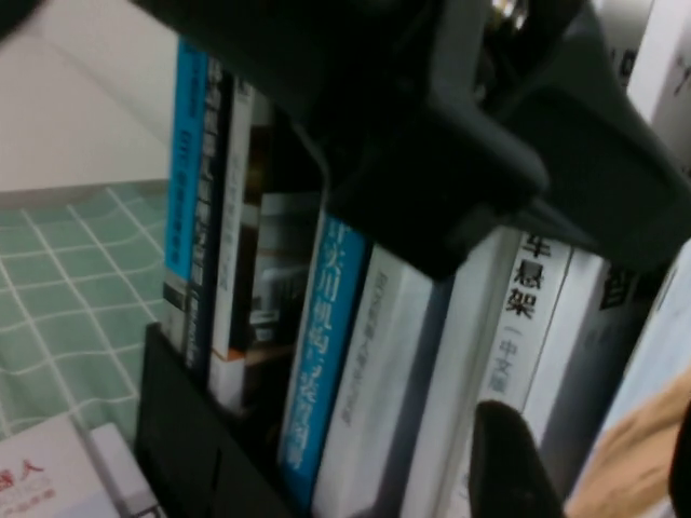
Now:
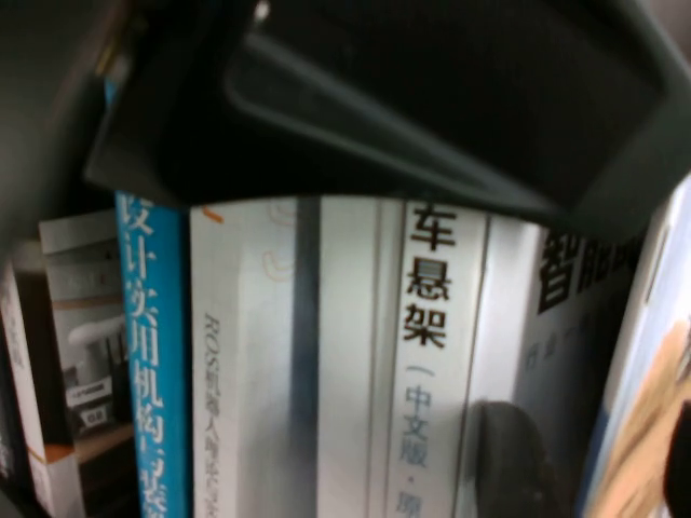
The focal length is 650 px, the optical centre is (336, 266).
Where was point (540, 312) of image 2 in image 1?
[601, 309]
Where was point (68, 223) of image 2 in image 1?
[283, 197]
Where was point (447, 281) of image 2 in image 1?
[541, 277]
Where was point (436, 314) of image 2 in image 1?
[530, 297]
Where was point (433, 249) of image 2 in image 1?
[535, 257]
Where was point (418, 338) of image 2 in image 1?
[515, 310]
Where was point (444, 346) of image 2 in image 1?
[531, 318]
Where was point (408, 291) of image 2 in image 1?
[514, 280]
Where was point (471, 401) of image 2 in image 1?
[543, 357]
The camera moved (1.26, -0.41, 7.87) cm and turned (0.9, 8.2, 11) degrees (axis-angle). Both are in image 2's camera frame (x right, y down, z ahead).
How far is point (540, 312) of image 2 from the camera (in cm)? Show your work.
Match in image 1: (601, 309)
Lens distortion: small
Corrected for the turn = (601, 309) rotated by (-0.9, -8.2, -11) degrees = (503, 277)
Shift in x = 503 - 540 = -37 px
Pixels from centre = 503 - 336 = 167 px
Depth = (focal length * move right - pixels from centre * move ahead) / shift = (650 * 1.26 - 167 * 7.87) / (-37) = (819 - 1314.29) / (-37) = -495.29 / (-37) = 13.4 cm
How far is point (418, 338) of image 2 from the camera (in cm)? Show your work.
Match in image 1: (515, 310)
Lens distortion: small
Corrected for the turn = (515, 310) rotated by (-0.9, -8.2, -11) degrees = (425, 294)
Shift in y = 294 - 338 = -44 px
Pixels from centre = 294 - 266 = 28 px
Depth = (focal length * move down - pixels from centre * move ahead) / shift = (650 * (-0.41) - 28 * 7.87) / (-44) = (-266.5 - 220.36) / (-44) = -486.86 / (-44) = 11.1 cm
